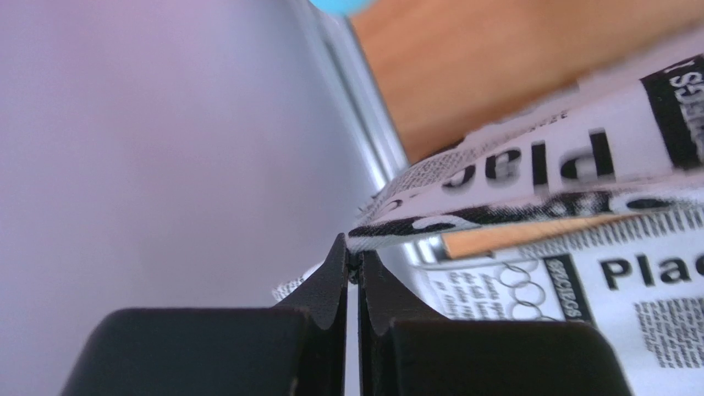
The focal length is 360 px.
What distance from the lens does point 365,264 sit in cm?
11.0

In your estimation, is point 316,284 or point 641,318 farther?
point 641,318

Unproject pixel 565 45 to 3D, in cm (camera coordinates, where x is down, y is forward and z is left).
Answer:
(-8.0, 18.2, -10.7)

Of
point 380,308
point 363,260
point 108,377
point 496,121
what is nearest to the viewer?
point 108,377

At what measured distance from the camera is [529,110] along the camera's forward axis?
0.196 meters

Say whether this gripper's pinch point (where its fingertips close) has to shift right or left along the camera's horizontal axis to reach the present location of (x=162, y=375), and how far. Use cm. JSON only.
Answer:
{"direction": "left", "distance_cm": 1.6}

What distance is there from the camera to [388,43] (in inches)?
8.79

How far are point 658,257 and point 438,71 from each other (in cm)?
16.1

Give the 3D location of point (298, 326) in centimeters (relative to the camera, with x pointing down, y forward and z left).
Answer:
(1.2, 3.3, 0.5)

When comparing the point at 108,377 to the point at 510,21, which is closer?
the point at 108,377

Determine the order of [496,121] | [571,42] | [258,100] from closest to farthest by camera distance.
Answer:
[571,42]
[496,121]
[258,100]

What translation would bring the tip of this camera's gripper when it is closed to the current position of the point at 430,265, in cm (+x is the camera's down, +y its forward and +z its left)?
(2.9, 11.6, -5.5)

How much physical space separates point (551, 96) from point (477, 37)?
52mm

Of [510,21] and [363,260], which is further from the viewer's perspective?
[510,21]

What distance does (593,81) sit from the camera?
0.180 metres

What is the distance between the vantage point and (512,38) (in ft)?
0.628

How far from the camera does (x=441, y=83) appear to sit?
0.712 ft

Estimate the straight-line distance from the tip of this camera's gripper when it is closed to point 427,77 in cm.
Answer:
12.6

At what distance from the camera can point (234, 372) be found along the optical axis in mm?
30

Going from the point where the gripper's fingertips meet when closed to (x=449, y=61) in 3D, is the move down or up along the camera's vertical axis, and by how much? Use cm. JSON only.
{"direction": "up", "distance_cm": 10.2}

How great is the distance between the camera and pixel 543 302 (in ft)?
0.762

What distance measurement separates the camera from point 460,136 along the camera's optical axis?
222mm

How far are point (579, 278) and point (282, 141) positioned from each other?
21.4cm

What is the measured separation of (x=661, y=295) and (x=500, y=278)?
86 mm

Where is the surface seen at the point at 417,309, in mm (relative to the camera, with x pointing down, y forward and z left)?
(24, 80, -14)

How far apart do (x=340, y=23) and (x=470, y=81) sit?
3.71 inches

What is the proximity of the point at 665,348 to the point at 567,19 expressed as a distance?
0.637ft
